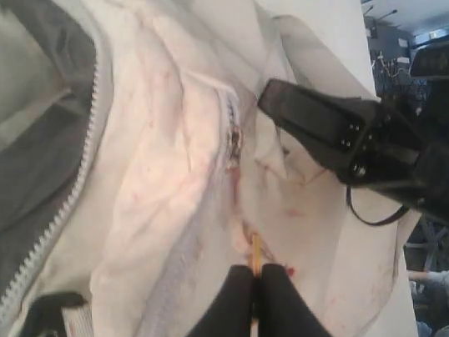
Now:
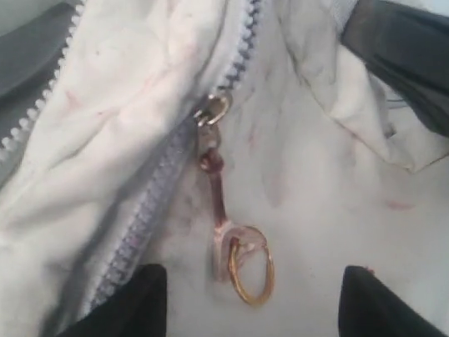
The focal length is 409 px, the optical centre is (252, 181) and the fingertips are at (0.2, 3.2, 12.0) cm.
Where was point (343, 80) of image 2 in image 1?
[260, 131]
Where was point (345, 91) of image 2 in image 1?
[261, 139]
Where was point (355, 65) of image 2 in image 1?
[267, 120]
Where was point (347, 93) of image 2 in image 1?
[263, 140]
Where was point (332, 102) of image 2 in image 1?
[254, 147]
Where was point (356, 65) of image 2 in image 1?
[268, 120]
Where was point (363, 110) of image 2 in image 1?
[273, 149]
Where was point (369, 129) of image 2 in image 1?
[275, 161]
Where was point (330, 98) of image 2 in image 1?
[253, 145]
